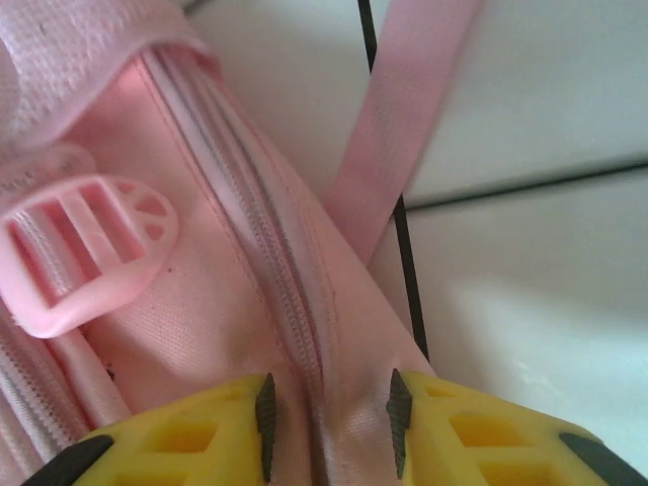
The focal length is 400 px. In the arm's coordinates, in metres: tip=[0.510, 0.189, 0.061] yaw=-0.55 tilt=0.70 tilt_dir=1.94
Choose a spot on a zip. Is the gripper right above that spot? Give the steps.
Zip: at (272, 294)
Going straight down, the gripper lands at: (351, 382)
Error right in the image ≈ -0.017 m
Error up in the image ≈ 0.022 m
Image right, in the arm's axes = (cos(yaw), sin(yaw)) = (cos(-0.55), sin(-0.55)) = (0.853, -0.523)
Image up, in the arm's axes = (-sin(yaw), cos(yaw)) = (0.523, 0.853)
Move = error right × image right + error up × image up = -0.017 × (0.853, -0.523) + 0.022 × (0.523, 0.853) = (-0.003, 0.028) m
New position = tip + move = (0.510, 0.189) + (-0.003, 0.028) = (0.507, 0.217) m
Length of the move = √((-0.003)² + 0.028²) = 0.028 m
Lined up (within 0.02 m)? 0.028 ≥ 0.02, so no
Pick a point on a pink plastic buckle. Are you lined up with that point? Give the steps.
Pink plastic buckle: at (82, 253)
Going straight down, the gripper lands at: (351, 382)
Error right in the image ≈ -0.049 m
Error up in the image ≈ 0.034 m
Image right, in the arm's axes = (cos(yaw), sin(yaw)) = (cos(-0.55), sin(-0.55)) = (0.853, -0.523)
Image up, in the arm's axes = (-sin(yaw), cos(yaw)) = (0.523, 0.853)
Move = error right × image right + error up × image up = -0.049 × (0.853, -0.523) + 0.034 × (0.523, 0.853) = (-0.024, 0.055) m
New position = tip + move = (0.510, 0.189) + (-0.024, 0.055) = (0.486, 0.244) m
Length of the move = √((-0.024)² + 0.055²) = 0.060 m
Lined up (within 0.02 m)? 0.060 ≥ 0.02, so no
